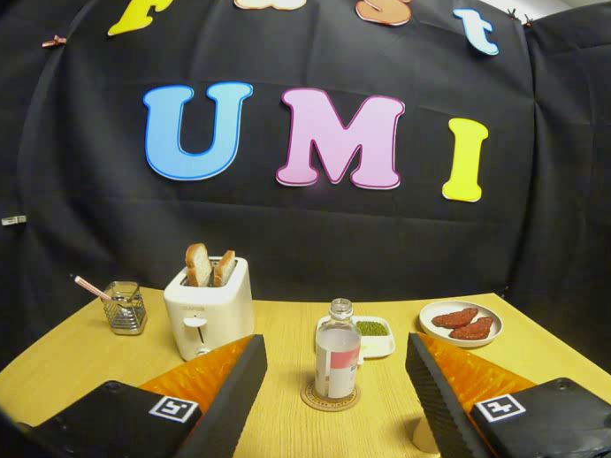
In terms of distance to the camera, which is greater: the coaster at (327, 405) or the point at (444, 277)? Farther: the point at (444, 277)
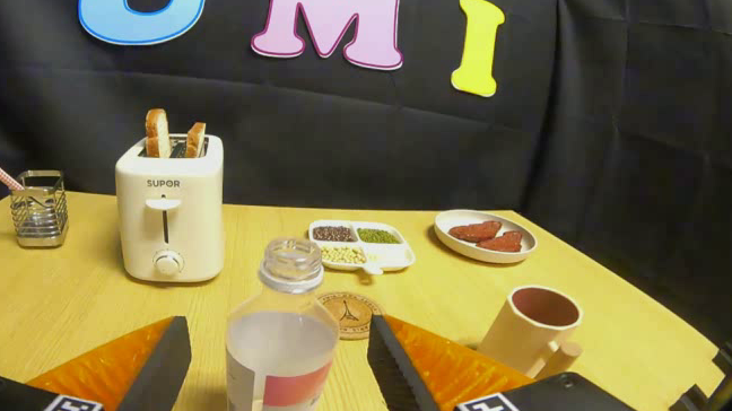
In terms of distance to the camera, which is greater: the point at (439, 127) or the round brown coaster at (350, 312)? Farther: the point at (439, 127)
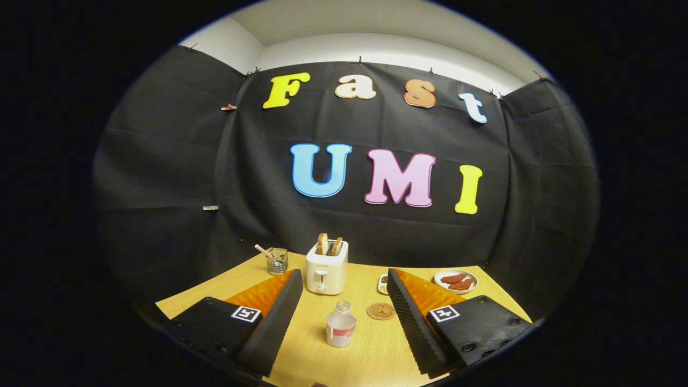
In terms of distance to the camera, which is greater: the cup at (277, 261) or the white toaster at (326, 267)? Farther: the cup
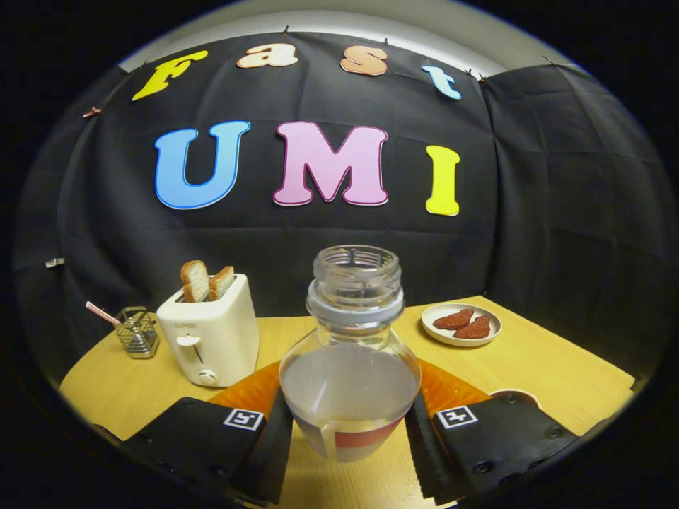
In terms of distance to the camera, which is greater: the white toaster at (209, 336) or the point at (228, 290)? Farther: the point at (228, 290)
